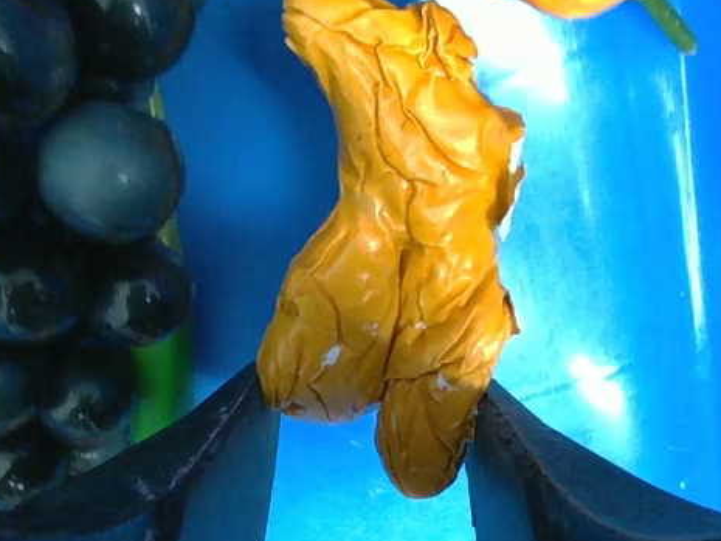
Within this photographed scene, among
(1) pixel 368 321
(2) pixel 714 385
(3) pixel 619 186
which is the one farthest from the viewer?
(2) pixel 714 385

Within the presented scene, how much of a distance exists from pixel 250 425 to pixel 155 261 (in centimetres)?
3.1

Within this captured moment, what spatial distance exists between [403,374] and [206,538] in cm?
4.6

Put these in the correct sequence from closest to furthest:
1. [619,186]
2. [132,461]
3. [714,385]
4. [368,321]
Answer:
[132,461], [368,321], [619,186], [714,385]

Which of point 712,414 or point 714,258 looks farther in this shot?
point 712,414

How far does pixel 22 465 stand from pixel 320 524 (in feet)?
0.269

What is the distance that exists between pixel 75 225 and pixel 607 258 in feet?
0.351

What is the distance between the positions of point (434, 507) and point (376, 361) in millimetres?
76

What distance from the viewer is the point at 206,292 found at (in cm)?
14.4

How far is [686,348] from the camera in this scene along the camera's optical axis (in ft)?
0.509

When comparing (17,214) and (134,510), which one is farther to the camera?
(17,214)

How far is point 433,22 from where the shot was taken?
0.337 ft

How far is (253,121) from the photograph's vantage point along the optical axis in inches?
5.08

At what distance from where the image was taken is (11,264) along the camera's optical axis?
9.5cm

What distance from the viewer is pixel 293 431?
16.1cm

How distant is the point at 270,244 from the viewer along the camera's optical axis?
0.140 meters

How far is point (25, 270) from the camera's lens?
3.77 inches

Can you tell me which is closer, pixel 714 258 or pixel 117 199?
pixel 117 199

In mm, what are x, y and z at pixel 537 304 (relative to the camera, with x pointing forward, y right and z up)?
(149, 40, -8)

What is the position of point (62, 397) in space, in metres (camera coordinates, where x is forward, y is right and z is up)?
(0.111, -0.049, -0.021)

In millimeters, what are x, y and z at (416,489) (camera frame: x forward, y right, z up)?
(127, 11, -42)

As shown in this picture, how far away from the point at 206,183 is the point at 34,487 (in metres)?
0.064

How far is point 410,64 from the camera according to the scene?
0.334 feet
